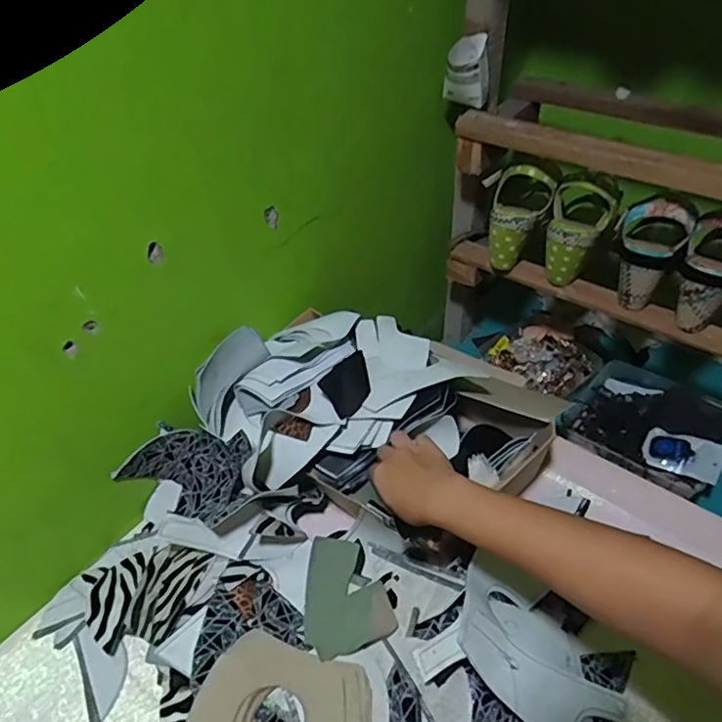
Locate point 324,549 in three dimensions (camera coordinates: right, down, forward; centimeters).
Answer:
(-3.9, 20.1, 60.1)

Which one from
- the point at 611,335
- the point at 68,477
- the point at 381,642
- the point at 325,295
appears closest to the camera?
the point at 381,642

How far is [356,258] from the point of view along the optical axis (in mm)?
857

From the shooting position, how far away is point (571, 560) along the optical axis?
39.7 cm

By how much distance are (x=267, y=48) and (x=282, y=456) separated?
41.0 cm

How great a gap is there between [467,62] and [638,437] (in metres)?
0.580

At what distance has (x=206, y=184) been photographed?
0.565 meters

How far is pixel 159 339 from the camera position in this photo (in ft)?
1.979

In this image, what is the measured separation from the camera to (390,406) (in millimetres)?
601

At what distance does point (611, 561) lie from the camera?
0.386 m

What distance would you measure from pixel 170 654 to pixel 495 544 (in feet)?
1.041

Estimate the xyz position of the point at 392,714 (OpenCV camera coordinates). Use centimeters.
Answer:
(2.8, 30.6, 48.6)

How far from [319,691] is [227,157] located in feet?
1.697

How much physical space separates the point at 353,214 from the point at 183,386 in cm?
37.0

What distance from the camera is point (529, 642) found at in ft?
1.711

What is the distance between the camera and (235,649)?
20.29 inches

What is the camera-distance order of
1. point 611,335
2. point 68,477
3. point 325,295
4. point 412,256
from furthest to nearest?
point 611,335 > point 412,256 > point 325,295 > point 68,477

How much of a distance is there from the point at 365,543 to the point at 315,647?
114mm

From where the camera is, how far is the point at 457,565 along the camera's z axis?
0.552 m

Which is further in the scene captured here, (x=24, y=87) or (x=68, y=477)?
(x=68, y=477)

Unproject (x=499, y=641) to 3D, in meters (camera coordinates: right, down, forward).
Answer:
(0.123, 0.249, 0.499)

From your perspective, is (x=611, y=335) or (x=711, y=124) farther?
(x=611, y=335)
